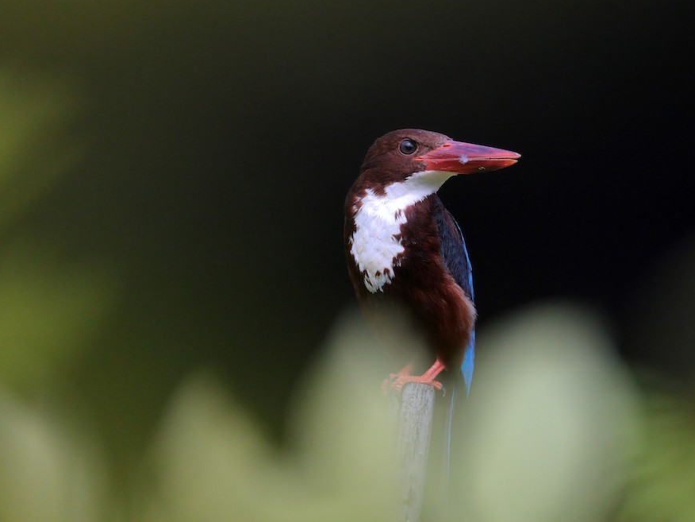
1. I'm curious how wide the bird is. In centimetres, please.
7.2 cm
